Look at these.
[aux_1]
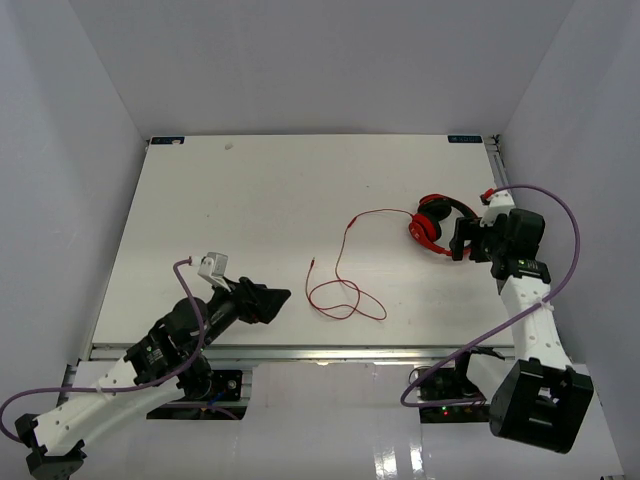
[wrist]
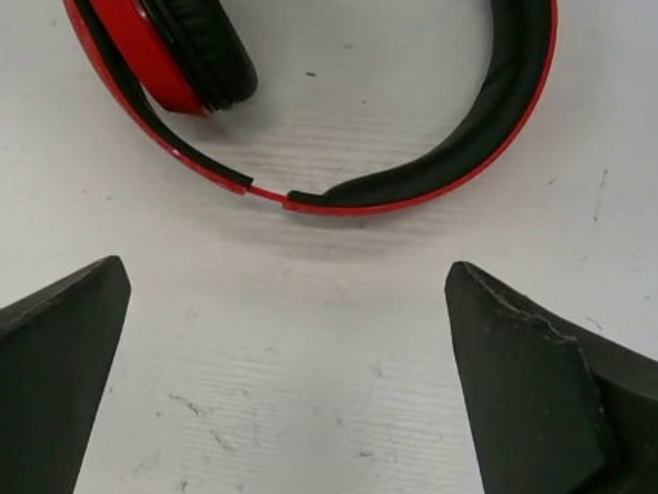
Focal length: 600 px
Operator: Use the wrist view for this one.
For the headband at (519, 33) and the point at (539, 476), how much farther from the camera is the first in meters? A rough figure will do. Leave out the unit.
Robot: 0.15
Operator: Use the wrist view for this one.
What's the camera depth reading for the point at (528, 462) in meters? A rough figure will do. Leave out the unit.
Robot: 0.10
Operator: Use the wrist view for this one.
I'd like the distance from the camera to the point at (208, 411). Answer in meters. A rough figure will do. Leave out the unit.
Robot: 0.28
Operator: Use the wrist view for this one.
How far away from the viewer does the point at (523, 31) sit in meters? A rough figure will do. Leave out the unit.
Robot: 0.25
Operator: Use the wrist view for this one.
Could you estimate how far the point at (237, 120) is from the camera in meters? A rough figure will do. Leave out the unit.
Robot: 0.28
